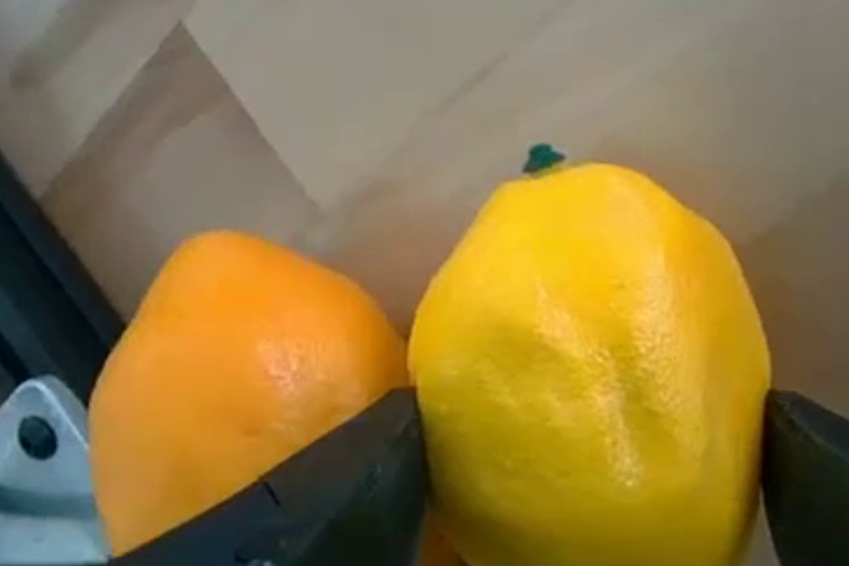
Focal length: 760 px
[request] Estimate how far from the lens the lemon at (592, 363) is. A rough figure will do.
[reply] 4 in
